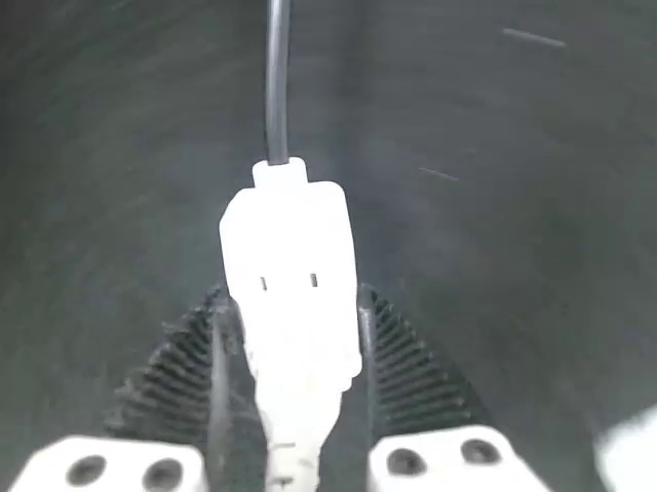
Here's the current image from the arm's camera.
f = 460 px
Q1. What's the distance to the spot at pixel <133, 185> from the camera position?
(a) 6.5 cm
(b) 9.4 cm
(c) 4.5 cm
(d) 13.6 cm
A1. (d)

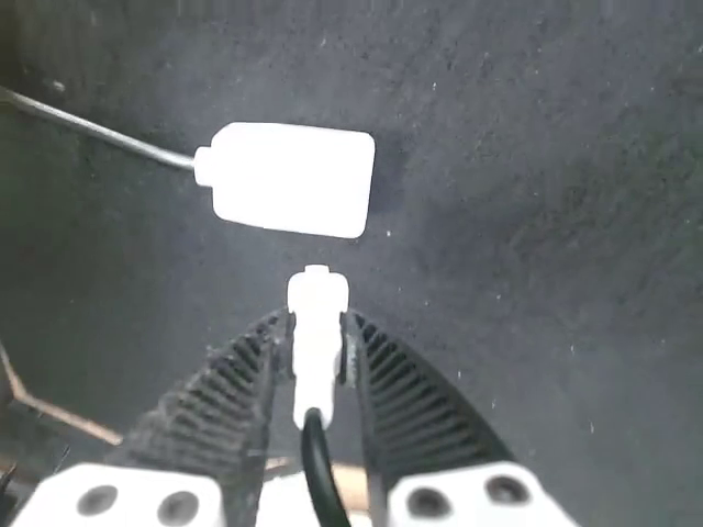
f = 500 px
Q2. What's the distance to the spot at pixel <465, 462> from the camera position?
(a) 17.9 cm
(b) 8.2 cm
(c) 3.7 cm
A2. (b)

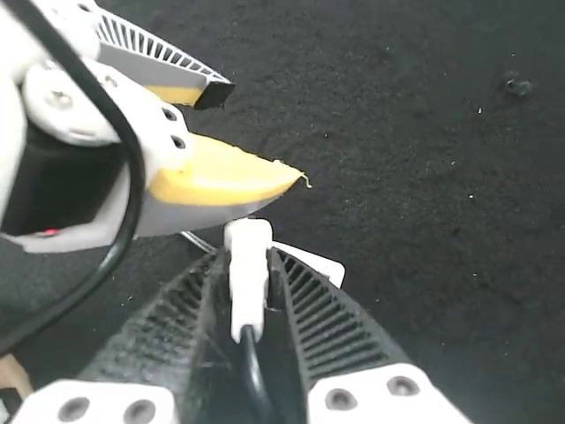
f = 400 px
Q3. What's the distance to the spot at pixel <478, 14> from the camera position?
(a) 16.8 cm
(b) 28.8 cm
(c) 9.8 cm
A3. (b)

